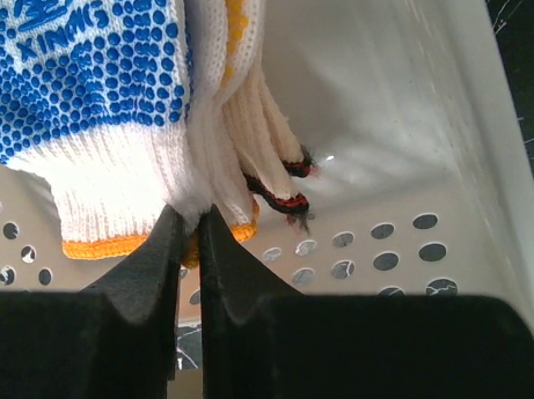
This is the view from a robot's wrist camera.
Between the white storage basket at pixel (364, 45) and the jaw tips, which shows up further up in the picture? the white storage basket at pixel (364, 45)
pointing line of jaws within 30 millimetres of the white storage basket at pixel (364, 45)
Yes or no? no
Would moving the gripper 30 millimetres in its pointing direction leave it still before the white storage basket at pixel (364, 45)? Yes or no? yes
